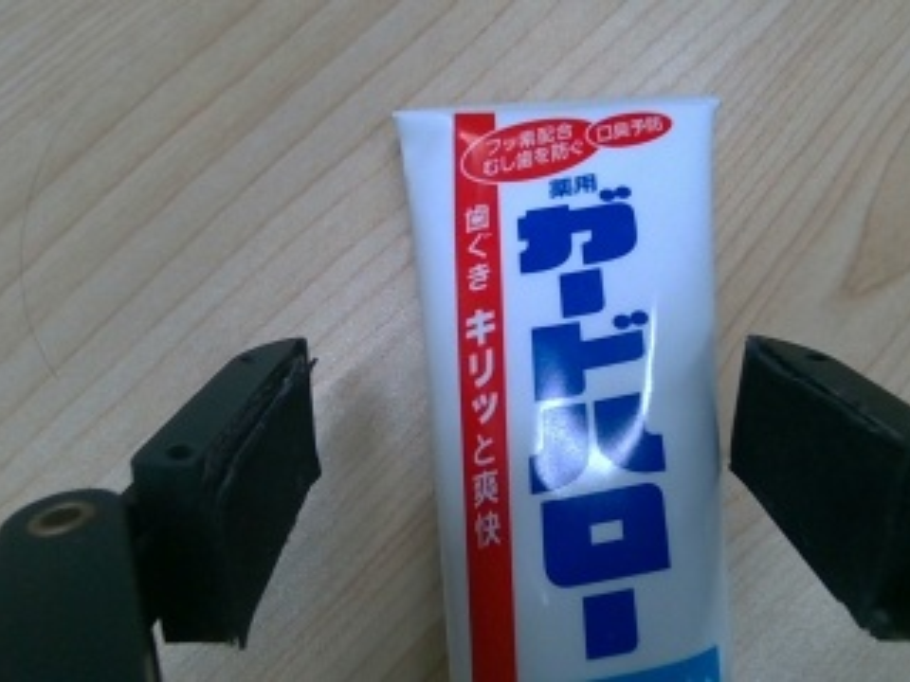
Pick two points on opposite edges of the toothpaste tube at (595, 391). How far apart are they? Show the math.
Actual span ~ 4.3 cm
Edge pixels: (434, 395), (712, 389)
Span in the image = sqrt((712 - 434)**2 + (395 - 389)**2) = 278 px
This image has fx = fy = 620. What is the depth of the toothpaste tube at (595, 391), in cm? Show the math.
Depth = focal length * actual span / span in the image = 620 * 4.3 / 278 = 9.6 cm
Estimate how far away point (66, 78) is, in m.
0.13
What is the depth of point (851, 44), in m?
0.13
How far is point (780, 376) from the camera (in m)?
0.08
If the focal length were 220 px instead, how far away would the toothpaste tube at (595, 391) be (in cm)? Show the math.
Depth = focal length * actual span / span in the image = 220 * 4.3 / 278 = 3.4 cm
